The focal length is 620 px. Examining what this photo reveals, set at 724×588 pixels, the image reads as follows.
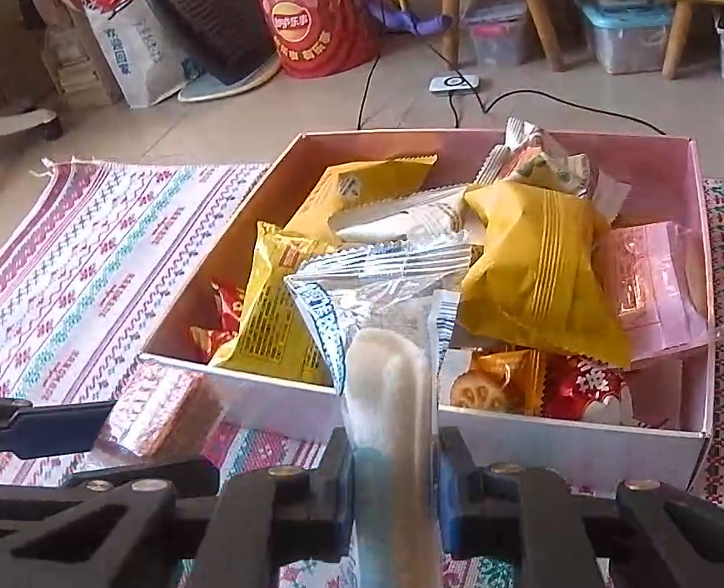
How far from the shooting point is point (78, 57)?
1580 millimetres

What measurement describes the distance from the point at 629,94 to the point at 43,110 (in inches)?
60.61

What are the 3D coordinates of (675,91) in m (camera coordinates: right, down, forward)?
(0.583, -0.384, 1.013)

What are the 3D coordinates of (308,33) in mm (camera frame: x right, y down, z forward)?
(-124, -583, 1303)

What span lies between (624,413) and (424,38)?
1.148m

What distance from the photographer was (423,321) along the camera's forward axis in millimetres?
137

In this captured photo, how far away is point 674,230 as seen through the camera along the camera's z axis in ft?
0.832

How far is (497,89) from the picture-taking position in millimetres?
1136

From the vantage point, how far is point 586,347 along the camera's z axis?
212 millimetres

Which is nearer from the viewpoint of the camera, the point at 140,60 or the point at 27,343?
the point at 27,343

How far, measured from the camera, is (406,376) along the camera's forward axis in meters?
0.122

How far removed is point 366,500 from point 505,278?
125 mm

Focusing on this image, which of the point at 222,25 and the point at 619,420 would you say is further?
the point at 222,25

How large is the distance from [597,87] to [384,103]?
41.9cm

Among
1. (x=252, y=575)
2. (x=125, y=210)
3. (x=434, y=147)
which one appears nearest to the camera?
(x=252, y=575)

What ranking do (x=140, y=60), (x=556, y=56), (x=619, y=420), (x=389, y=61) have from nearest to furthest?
(x=619, y=420) → (x=556, y=56) → (x=389, y=61) → (x=140, y=60)

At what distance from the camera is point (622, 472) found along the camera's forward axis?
21.5 cm

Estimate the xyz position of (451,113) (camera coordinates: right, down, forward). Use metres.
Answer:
(0.164, -0.335, 1.109)

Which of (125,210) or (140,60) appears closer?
(125,210)

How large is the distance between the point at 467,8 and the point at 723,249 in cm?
101.1

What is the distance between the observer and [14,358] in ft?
1.277

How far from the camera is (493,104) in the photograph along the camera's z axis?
1.081m

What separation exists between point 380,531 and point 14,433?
0.494 ft
